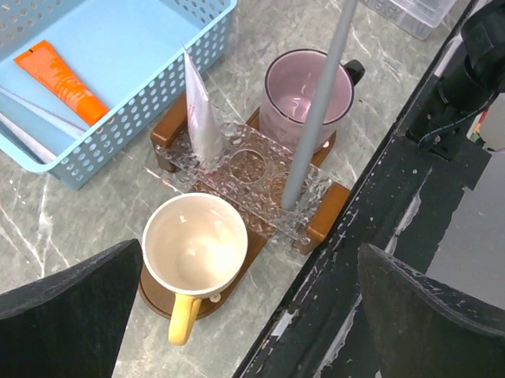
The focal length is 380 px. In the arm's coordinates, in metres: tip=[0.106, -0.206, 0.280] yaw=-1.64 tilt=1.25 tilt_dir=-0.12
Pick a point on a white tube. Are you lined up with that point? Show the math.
White tube: pixel (202, 113)
Where the gripper would land if lowered vertically: (222, 311)
Error right in the picture ~ -0.029 m
Error up in the picture ~ 0.133 m
Picture right, in the arm's axes = (cos(yaw), sin(yaw)) = (cos(-1.64), sin(-1.64)) = (-0.069, -0.998)
Picture up, in the arm's axes = (-sin(yaw), cos(yaw)) = (0.998, -0.069)
Move = error right * picture right + error up * picture up = -0.029 * (-0.069, -0.998) + 0.133 * (0.998, -0.069) = (0.135, 0.020) m
New position = tip + move = (0.106, -0.206) + (0.135, 0.020) = (0.241, -0.186) m
Length of the move = sqrt(0.135**2 + 0.020**2) = 0.136 m
Lined up (within 0.02 m)? 0.136 >= 0.02, so no
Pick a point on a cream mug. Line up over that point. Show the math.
Cream mug: pixel (195, 248)
Where the gripper would land if lowered vertically: (222, 311)
Error right in the picture ~ -0.032 m
Error up in the picture ~ 0.059 m
Picture right, in the arm's axes = (cos(yaw), sin(yaw)) = (cos(-1.64), sin(-1.64)) = (-0.069, -0.998)
Picture up, in the arm's axes = (-sin(yaw), cos(yaw)) = (0.998, -0.069)
Move = error right * picture right + error up * picture up = -0.032 * (-0.069, -0.998) + 0.059 * (0.998, -0.069) = (0.061, 0.028) m
New position = tip + move = (0.106, -0.206) + (0.061, 0.028) = (0.167, -0.178) m
Length of the move = sqrt(0.061**2 + 0.028**2) = 0.067 m
Lined up to begin with (within 0.02 m)? 0.067 >= 0.02, so no
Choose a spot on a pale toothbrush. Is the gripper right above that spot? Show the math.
Pale toothbrush: pixel (20, 104)
Where the gripper would land if lowered vertically: (222, 311)
Error right in the picture ~ -0.251 m
Error up in the picture ~ 0.229 m
Picture right, in the arm's axes = (cos(yaw), sin(yaw)) = (cos(-1.64), sin(-1.64)) = (-0.069, -0.998)
Picture up, in the arm's axes = (-sin(yaw), cos(yaw)) = (0.998, -0.069)
Move = error right * picture right + error up * picture up = -0.251 * (-0.069, -0.998) + 0.229 * (0.998, -0.069) = (0.246, 0.235) m
New position = tip + move = (0.106, -0.206) + (0.246, 0.235) = (0.352, 0.029) m
Length of the move = sqrt(0.246**2 + 0.235**2) = 0.340 m
Lined up (within 0.02 m)? 0.340 >= 0.02, so no
